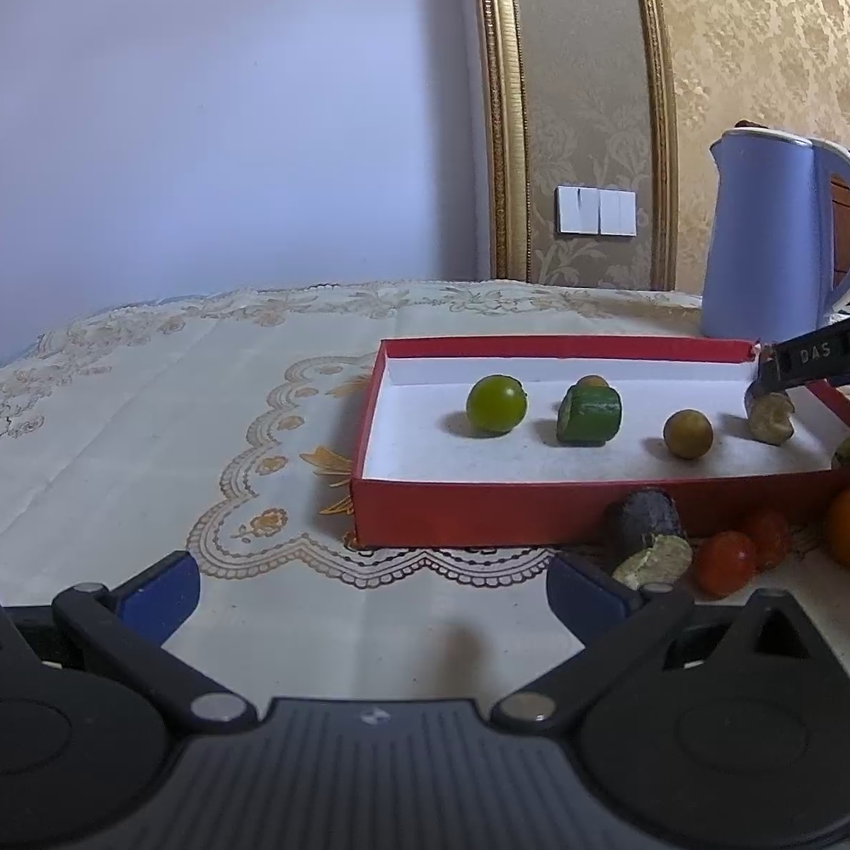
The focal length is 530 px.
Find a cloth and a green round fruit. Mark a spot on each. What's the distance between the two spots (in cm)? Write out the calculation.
Cloth: pixel (202, 425), depth: about 34.4 cm
Green round fruit: pixel (496, 400), depth: about 28.9 cm
Gap across the image: about 18.5 cm
Depth gap = 34.4 - 28.9 = 5.5 cm
Total distance = sqrt(gap across the image^2 + depth gap^2) = sqrt(18.5^2 + 5.5^2) = 19.3 cm
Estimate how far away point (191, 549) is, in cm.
22.5
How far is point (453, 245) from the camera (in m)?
0.99
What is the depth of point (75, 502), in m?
0.26
